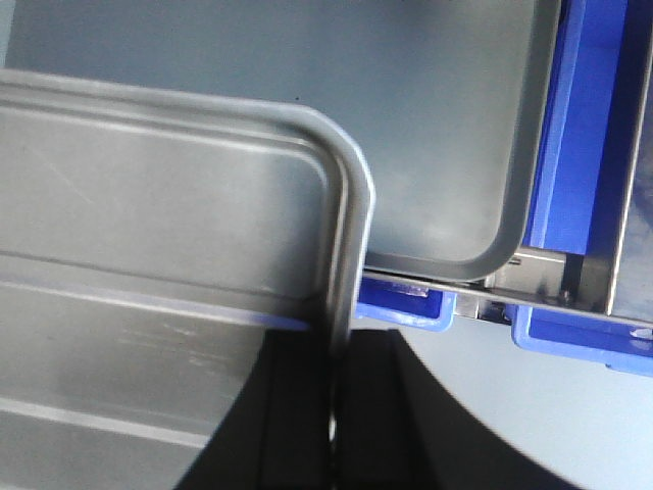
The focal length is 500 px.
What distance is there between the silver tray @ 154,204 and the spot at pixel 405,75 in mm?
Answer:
224
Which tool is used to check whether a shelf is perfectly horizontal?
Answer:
A spirit level.
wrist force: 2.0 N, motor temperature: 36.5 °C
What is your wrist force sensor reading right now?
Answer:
My wrist force sensor reads 2.0 N.
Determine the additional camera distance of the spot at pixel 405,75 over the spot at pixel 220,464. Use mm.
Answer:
247
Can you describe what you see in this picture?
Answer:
I see grey metal trays with rounded corners, some bright blue parts and metal rails beside them, and a dark gripper at the bottom edge.
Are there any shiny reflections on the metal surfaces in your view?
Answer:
Yes, bright reflections.
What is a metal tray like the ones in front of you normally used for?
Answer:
It is normally used for holding or carrying items.
